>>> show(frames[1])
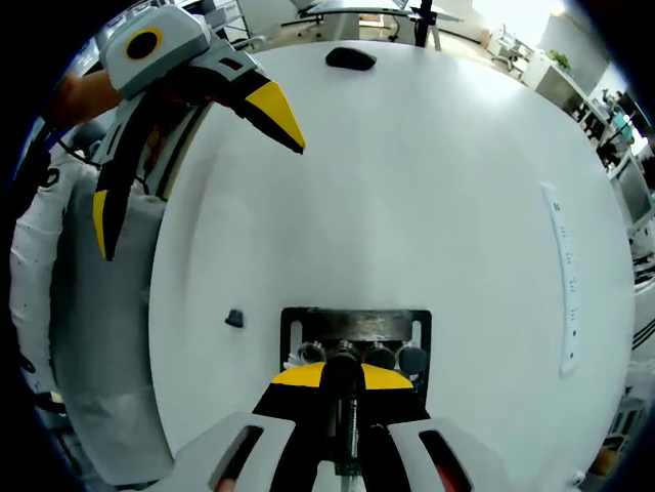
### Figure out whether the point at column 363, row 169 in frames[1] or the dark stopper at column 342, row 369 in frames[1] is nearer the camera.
The dark stopper at column 342, row 369 in frames[1].

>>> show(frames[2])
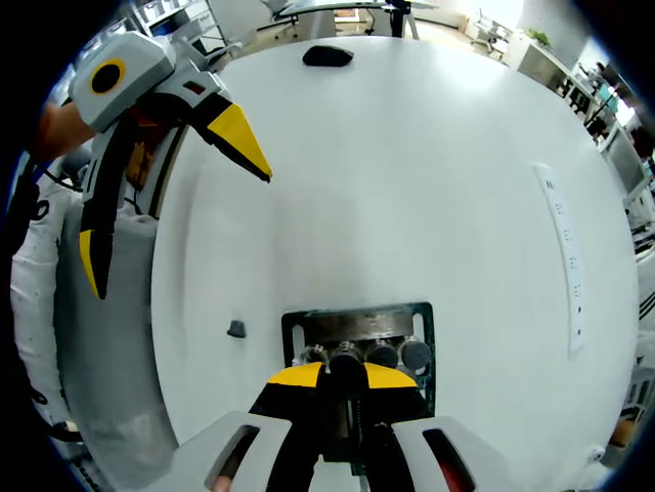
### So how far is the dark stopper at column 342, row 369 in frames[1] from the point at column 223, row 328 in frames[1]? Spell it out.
Fifteen centimetres.

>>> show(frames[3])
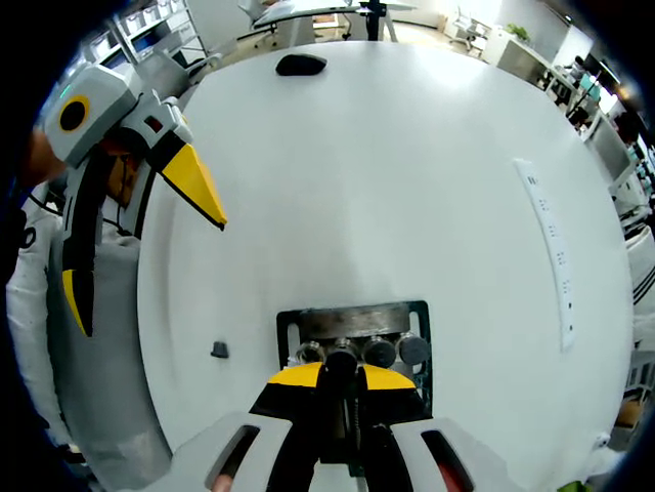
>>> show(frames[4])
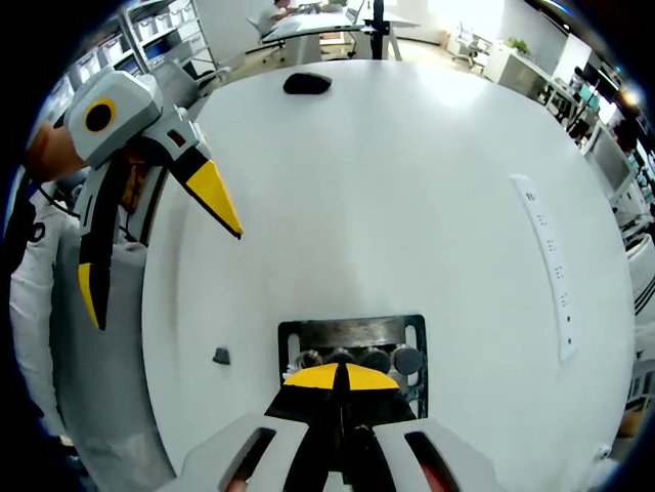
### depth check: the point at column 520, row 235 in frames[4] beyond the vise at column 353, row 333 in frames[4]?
Yes.

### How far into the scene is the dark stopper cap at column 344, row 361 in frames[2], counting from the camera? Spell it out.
Twelve centimetres.

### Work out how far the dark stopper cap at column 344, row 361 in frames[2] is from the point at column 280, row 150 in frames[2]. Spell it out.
Twenty-four centimetres.

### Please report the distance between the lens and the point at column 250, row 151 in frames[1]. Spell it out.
Twenty-four centimetres.

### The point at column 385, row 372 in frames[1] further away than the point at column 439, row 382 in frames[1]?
No.

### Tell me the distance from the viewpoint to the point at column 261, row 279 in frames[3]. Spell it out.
Twenty centimetres.

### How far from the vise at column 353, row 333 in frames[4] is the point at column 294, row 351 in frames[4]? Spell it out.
Seven centimetres.

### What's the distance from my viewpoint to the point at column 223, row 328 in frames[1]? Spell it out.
Nineteen centimetres.

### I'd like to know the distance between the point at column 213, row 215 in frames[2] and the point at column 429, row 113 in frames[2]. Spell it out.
Thirty-two centimetres.

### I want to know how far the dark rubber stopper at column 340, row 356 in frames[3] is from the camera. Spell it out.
Eleven centimetres.

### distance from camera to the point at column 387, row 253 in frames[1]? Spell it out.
Twenty centimetres.

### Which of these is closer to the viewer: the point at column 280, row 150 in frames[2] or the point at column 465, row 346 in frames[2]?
The point at column 465, row 346 in frames[2].

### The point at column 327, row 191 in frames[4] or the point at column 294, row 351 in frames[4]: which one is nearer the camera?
The point at column 294, row 351 in frames[4].

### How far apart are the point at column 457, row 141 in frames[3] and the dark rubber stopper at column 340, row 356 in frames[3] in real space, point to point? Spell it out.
Thirty-one centimetres.

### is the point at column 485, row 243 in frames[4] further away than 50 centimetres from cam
No.

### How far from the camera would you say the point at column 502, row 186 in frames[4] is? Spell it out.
Twenty-four centimetres.

